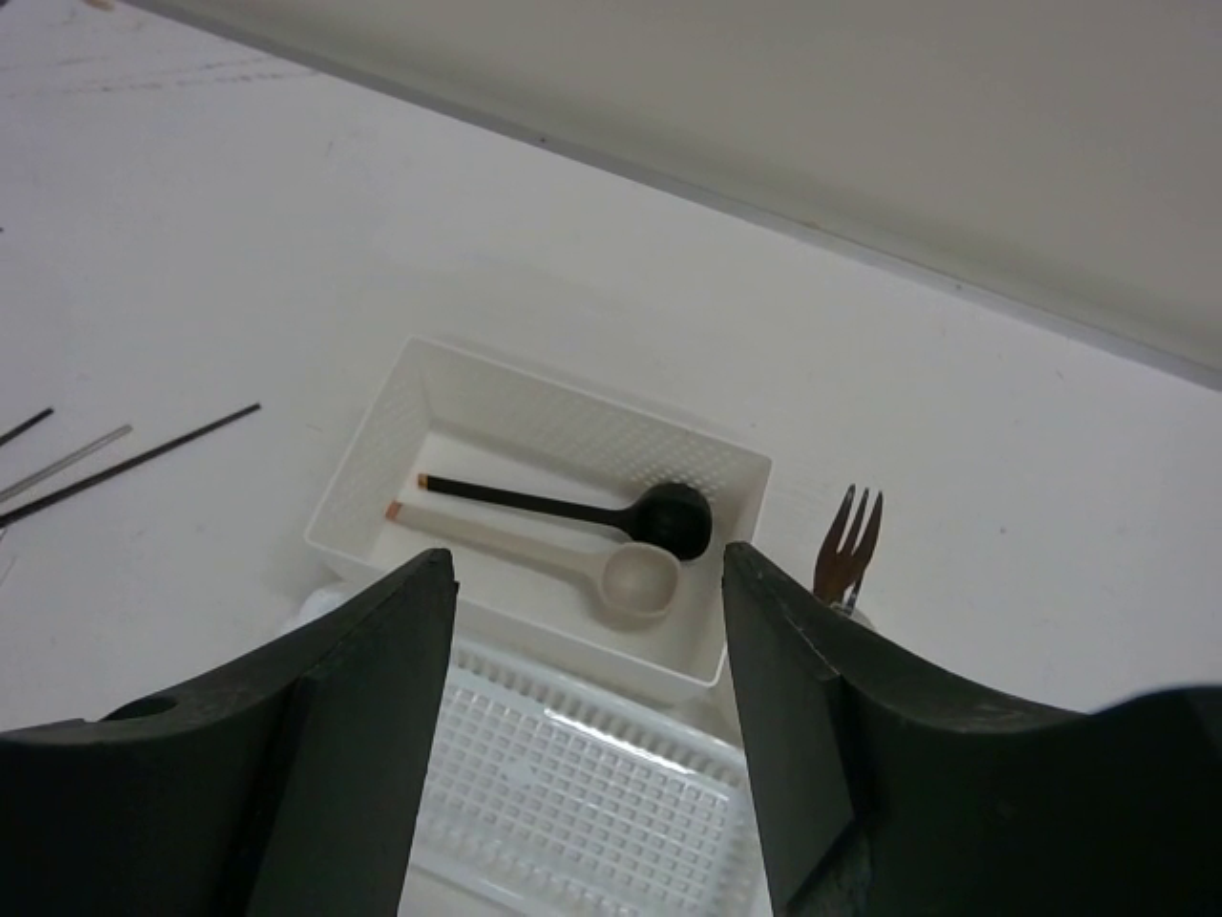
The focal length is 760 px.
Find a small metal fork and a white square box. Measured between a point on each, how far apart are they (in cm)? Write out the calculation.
Small metal fork: at (842, 562), depth ≈ 35.5 cm
White square box: at (455, 411), depth ≈ 45.1 cm
Difference across the image ≈ 21.7 cm
Depth difference = 45.1 − 35.5 = 9.6 cm
Distance = √(difference across the image² + depth difference²) = √(21.7² + 9.6²) = 23.7 cm
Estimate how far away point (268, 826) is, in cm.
6.9
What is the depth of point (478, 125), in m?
0.583
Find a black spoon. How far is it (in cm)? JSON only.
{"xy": [673, 516], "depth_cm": 42.9}
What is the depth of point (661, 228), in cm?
55.5
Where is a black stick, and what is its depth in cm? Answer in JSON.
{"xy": [20, 514], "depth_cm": 43.1}
